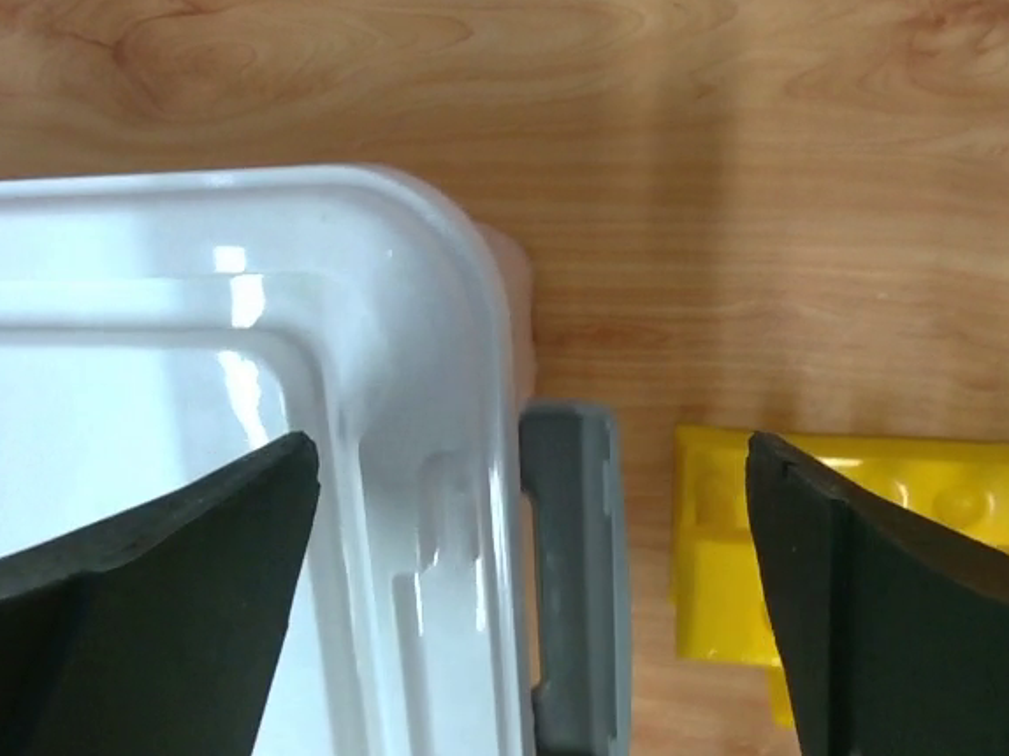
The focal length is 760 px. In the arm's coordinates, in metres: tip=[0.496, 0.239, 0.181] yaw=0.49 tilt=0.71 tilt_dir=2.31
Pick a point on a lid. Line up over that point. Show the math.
Lid: at (88, 329)
Going straight down, the gripper lands at: (553, 422)
Offset right in the image ≈ -0.088 m
Offset up in the image ≈ 0.022 m
Image right, in the arm's axes = (cos(yaw), sin(yaw)) = (cos(0.49), sin(0.49)) = (0.882, 0.471)
Image up, in the arm's axes = (-sin(yaw), cos(yaw)) = (-0.471, 0.882)
Move = offset right × image right + offset up × image up = -0.088 × (0.882, 0.471) + 0.022 × (-0.471, 0.882) = (-0.088, -0.022) m
Goal = tip + move = (0.496, 0.239) + (-0.088, -0.022) = (0.408, 0.217) m
Distance to move = √((-0.088)² + (-0.022)²) = 0.091 m
Lined up before moving (within 0.02 m)? 0.091 ≥ 0.02, so no
